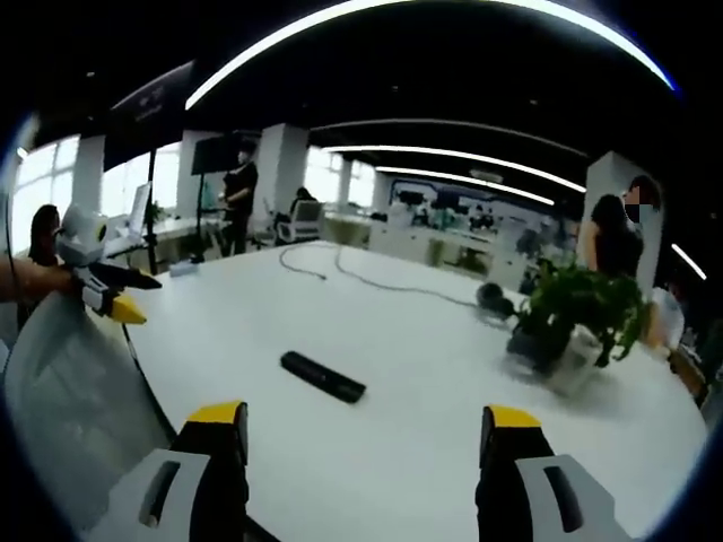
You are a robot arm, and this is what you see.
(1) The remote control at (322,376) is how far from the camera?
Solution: 0.3 m
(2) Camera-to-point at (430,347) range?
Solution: 0.5 m
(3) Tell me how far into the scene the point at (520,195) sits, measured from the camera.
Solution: 3.9 m
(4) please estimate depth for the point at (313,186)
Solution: 4.3 m
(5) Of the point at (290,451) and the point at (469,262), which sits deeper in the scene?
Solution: the point at (469,262)
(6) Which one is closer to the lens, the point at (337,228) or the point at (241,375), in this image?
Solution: the point at (241,375)
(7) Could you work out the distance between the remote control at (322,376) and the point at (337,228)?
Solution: 3.2 m
